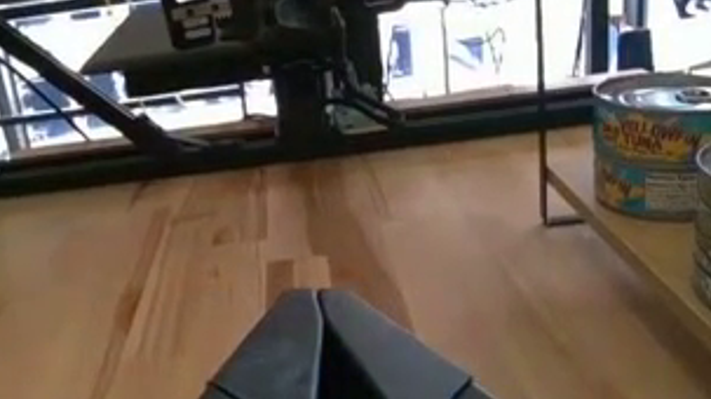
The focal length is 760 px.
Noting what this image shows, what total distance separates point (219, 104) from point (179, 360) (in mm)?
444

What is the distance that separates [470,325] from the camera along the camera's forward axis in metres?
0.457

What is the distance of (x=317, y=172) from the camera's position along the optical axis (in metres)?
0.725

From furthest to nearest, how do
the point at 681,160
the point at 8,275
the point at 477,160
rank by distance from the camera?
the point at 477,160, the point at 8,275, the point at 681,160

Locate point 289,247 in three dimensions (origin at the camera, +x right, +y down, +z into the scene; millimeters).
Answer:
(-51, 36, 572)

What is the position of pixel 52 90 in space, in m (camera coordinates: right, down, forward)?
(-0.315, -0.114, 0.759)

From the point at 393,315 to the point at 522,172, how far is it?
10.07 inches

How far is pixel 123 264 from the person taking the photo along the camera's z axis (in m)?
0.569

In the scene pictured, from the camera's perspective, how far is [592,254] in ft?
1.720

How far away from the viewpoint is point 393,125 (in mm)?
762

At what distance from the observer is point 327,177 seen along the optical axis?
2.326 feet

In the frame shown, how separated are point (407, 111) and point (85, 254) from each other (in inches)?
14.31

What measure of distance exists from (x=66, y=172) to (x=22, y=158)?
0.070m

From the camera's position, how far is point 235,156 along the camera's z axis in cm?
75.5

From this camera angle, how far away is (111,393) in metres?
0.413

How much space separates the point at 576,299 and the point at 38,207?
0.496 m

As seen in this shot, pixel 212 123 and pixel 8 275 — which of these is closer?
pixel 8 275

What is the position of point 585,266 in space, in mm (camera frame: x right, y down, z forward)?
(144, 42, 511)

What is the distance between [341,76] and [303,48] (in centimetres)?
5.5

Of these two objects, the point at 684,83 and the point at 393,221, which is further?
the point at 393,221

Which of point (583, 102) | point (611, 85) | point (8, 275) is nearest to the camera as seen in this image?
point (611, 85)

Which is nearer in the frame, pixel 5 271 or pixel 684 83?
pixel 684 83

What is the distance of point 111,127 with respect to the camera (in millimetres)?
792
